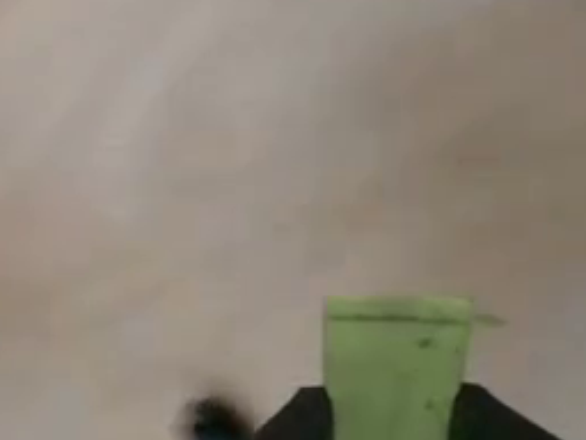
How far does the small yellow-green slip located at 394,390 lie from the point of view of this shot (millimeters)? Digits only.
99

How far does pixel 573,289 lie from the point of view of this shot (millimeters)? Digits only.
120

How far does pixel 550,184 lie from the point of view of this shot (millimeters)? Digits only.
115

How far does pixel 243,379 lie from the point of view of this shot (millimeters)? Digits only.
155

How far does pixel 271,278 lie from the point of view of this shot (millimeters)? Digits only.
142

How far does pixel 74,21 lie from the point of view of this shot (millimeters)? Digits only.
134

